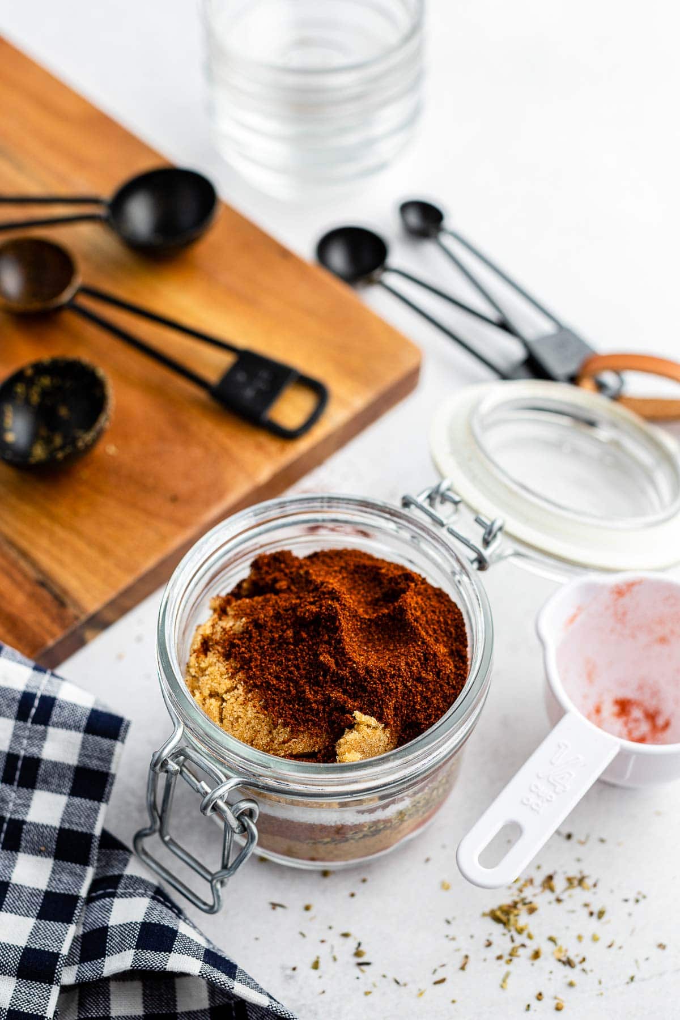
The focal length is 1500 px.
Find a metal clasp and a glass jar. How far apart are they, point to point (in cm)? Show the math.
Metal clasp: pixel (210, 805), depth ≈ 40.0 cm
Glass jar: pixel (289, 786), depth ≈ 40.1 cm
Gap in the image plane ≈ 2.1 cm
Depth gap = 40.1 - 40.0 = 0.1 cm
Straight-line distance = sqrt(gap in the image plane^2 + depth gap^2) = sqrt(2.1^2 + 0.1^2) = 2.1 cm
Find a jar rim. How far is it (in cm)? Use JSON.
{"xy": [322, 772], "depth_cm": 39.5}
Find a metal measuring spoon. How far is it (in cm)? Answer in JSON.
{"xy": [539, 348], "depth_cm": 57.7}
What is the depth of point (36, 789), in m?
0.449
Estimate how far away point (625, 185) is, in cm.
68.3
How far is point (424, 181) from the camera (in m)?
0.682
